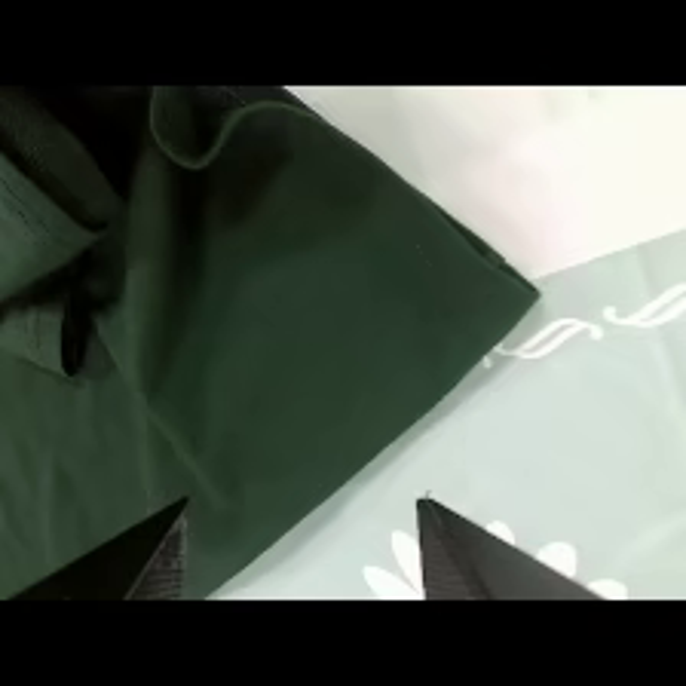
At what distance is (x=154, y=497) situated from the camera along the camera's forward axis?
0.34 meters

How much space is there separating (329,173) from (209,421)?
0.12m

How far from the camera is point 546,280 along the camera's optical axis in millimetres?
223

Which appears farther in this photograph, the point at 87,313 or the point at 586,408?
the point at 87,313

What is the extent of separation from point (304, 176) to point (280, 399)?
88 mm

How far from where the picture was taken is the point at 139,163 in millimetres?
275

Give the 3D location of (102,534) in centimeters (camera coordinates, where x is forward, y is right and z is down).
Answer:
(37.8, -10.5, 8.3)

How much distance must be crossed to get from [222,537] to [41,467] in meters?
0.13

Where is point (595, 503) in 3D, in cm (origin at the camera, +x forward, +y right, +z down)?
(23.4, 9.9, 4.1)

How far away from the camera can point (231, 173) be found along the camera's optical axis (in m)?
0.26

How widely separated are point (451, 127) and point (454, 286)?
50 mm

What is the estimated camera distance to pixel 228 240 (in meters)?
0.27

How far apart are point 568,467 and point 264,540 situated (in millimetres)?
138

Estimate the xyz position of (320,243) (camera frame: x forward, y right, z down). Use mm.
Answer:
(250, 8, -49)

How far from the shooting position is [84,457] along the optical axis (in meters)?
0.37

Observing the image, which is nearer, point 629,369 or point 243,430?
point 629,369

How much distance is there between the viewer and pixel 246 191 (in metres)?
0.26

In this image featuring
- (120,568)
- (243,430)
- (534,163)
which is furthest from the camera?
(243,430)

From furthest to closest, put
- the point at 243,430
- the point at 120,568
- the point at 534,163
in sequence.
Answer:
the point at 243,430 > the point at 534,163 > the point at 120,568

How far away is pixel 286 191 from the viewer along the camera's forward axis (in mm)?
250

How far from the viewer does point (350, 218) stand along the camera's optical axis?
24.1cm

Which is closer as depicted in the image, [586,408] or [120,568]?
[120,568]
